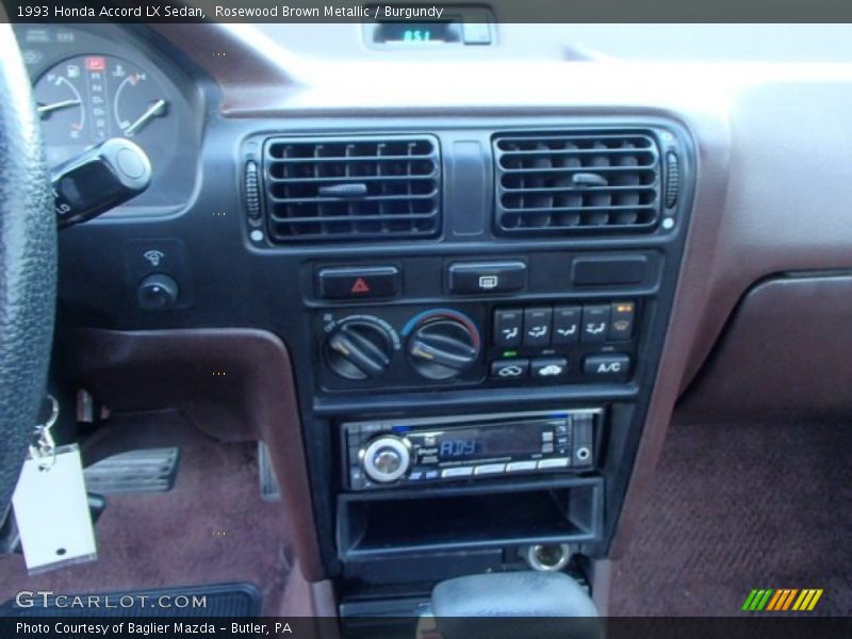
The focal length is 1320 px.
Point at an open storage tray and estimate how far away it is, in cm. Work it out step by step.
Location: (470, 518)
Edges: (338, 526), (602, 507)
Size in the image = √((602 - 338)² + (526 - 507)²) = 265 px
True size ≈ 19.6 cm
Depth = focal length · true size / size in the image = 1320 · 19.6 / 265 = 97.6 cm
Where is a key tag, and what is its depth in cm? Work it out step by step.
Location: (52, 503)
Edges: (48, 396), (56, 567)
Size in the image = √((56 - 48)² + (567 - 396)²) = 171 px
True size ≈ 10.7 cm
Depth = focal length · true size / size in the image = 1320 · 10.7 / 171 = 82.6 cm
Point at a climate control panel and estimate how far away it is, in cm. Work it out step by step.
Location: (477, 343)
Edges: (317, 349), (637, 340)
Size in the image = √((637 - 317)² + (349 - 340)²) = 320 px
True size ≈ 20.8 cm
Depth = focal length · true size / size in the image = 1320 · 20.8 / 320 = 85.8 cm
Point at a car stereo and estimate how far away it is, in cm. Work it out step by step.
Location: (468, 447)
Edges: (344, 456), (595, 437)
Size in the image = √((595 - 344)² + (456 - 437)²) = 252 px
True size ≈ 17.3 cm
Depth = focal length · true size / size in the image = 1320 · 17.3 / 252 = 90.6 cm
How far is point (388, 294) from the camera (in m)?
0.82
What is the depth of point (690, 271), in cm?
85.7
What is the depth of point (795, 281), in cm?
90.5
